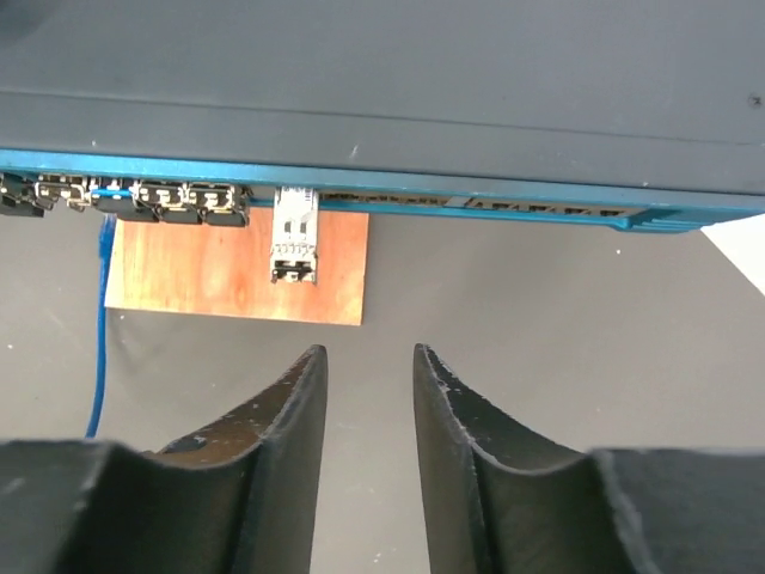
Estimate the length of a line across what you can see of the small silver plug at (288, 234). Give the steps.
Real size ≈ 1.4 cm
Endpoints: (271, 234), (317, 235)
Apparent size = √((317 - 271)² + (235 - 234)²) = 46 px
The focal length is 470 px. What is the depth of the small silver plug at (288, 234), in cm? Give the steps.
Depth = focal length × real size / apparent size = 470 × 1.4 / 46 = 14.3 cm
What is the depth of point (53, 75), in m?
0.130
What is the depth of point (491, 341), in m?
0.448
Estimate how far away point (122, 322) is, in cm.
41.0
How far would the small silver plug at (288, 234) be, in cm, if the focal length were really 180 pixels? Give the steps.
Depth = focal length × real size / apparent size = 180 × 1.4 / 46 = 5.5 cm
